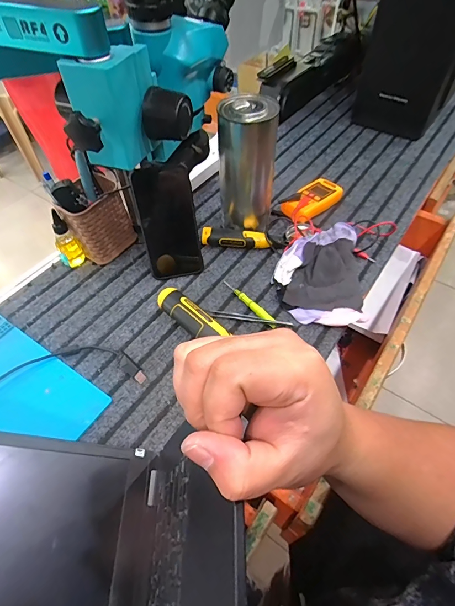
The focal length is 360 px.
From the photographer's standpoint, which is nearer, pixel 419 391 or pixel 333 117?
pixel 333 117

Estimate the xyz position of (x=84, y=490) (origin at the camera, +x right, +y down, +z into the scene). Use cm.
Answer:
(-13.7, 18.0, 34.1)

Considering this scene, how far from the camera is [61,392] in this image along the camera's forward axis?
0.449 meters

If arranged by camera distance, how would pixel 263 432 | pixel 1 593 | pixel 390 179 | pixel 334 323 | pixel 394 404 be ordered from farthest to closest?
pixel 394 404
pixel 390 179
pixel 334 323
pixel 1 593
pixel 263 432

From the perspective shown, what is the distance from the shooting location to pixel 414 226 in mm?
698

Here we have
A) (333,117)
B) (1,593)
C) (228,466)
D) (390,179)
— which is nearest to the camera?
(228,466)

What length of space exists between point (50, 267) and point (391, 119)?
2.593 feet

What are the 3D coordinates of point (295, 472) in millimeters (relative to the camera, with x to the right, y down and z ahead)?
(36, 89, 188)

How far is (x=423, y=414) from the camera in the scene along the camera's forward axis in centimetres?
120.3

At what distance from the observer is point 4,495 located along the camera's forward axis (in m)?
0.305

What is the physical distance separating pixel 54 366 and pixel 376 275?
48.8cm

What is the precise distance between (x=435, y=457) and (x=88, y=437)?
35.9 centimetres

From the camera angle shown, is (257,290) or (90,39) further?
(257,290)

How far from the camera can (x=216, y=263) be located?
0.580 m

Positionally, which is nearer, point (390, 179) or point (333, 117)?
point (390, 179)

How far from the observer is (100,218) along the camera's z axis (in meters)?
0.530

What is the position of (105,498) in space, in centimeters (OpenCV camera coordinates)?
(-11.9, 19.1, 34.7)

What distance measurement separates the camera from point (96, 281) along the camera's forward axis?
565 millimetres

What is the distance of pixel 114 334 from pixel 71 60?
1.048ft

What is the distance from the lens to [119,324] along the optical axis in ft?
1.677

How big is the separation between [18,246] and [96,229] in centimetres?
144.0

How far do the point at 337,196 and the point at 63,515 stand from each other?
624 millimetres

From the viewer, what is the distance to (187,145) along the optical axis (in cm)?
53.0
